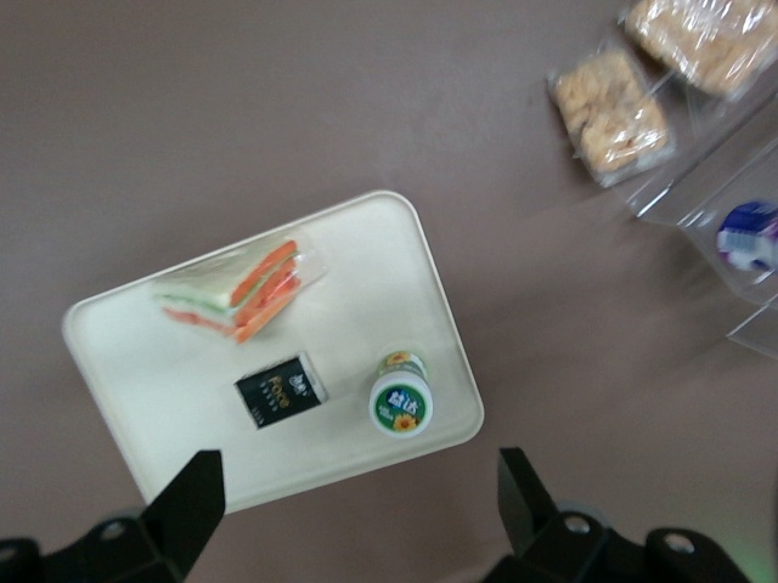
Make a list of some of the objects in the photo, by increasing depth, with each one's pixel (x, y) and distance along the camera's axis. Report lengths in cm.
wrapped sandwich: [236, 292], 37.4 cm
white green bottle: [401, 398], 39.5 cm
clear plastic container: [734, 164], 42.5 cm
small black box: [280, 391], 45.7 cm
white plastic tray: [164, 390], 49.5 cm

